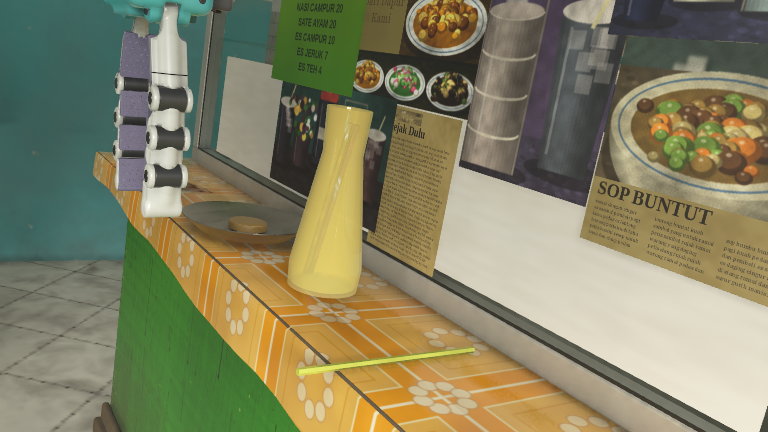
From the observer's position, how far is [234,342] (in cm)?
79.2

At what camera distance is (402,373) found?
627 millimetres

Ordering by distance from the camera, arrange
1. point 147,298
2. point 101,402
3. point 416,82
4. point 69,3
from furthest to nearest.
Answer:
point 69,3 > point 101,402 > point 147,298 > point 416,82

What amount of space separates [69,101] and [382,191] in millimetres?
2376

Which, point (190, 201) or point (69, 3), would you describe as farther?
point (69, 3)

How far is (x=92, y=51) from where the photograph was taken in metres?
2.81

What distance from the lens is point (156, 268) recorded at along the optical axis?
1318mm

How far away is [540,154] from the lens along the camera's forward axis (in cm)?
67.5

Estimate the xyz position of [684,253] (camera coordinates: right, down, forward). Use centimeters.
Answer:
(24.8, 3.1, 54.5)

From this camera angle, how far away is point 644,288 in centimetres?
57.7

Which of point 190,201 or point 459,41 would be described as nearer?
point 459,41

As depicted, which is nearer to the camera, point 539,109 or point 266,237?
point 539,109

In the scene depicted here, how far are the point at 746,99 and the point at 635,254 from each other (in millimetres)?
155

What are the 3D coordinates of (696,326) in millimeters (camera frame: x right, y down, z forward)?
(254, 90, 538)

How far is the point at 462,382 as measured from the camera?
630 millimetres

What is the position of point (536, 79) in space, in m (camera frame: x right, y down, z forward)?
(0.157, -0.141, 0.682)

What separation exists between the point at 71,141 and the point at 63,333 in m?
0.96

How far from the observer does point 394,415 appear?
0.55 m

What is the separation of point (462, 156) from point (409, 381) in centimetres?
28.3

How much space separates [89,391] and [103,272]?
106.6cm

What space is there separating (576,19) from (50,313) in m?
2.34

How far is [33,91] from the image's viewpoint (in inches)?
107.59

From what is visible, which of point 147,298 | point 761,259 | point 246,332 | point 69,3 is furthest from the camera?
point 69,3
